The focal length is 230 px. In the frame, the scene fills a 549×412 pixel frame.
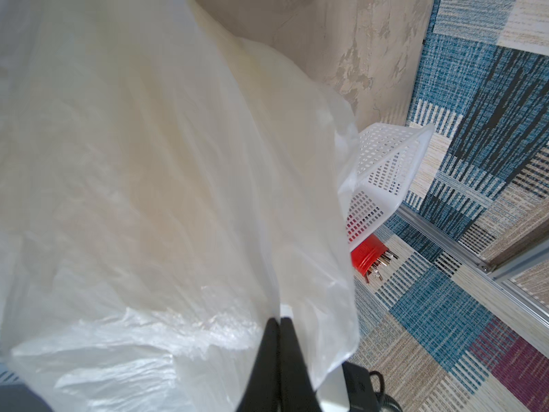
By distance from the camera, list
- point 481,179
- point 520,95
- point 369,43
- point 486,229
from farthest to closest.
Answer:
point 486,229
point 481,179
point 520,95
point 369,43

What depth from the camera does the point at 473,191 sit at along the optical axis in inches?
23.07

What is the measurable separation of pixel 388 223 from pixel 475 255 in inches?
10.79

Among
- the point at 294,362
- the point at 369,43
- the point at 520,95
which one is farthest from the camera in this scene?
the point at 520,95

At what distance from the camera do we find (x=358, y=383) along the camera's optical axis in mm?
156

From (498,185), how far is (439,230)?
0.948ft

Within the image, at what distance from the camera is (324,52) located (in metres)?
0.311

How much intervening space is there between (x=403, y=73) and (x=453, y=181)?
1.137 ft

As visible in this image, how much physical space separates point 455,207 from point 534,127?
0.304m

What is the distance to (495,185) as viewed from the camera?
528mm

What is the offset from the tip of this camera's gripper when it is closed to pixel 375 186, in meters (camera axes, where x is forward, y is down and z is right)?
(0.503, -0.098, 0.266)

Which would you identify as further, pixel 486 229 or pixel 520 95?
pixel 486 229

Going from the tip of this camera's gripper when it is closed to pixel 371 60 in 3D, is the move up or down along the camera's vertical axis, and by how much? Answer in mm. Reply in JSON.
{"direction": "up", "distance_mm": 277}

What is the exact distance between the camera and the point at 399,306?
2.399ft

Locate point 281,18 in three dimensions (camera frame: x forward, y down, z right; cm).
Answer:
(25.1, -19.5, 0.8)

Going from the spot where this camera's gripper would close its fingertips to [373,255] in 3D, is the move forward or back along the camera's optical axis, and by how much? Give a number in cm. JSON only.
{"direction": "forward", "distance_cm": 48.4}

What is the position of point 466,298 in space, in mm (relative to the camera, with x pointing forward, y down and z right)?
(692, 266, 592)

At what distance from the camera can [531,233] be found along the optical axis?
524 millimetres

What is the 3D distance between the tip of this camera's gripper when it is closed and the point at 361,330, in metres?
0.761

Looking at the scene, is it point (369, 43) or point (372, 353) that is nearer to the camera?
point (369, 43)

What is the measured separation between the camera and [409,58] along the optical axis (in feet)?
1.426

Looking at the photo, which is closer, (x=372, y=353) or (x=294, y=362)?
(x=294, y=362)

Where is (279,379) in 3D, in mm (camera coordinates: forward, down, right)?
(66, 46, 1)

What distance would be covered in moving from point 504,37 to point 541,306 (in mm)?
672

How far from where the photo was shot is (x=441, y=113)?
1.737 ft

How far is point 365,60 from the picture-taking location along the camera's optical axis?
367 mm

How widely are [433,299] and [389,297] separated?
0.430 ft
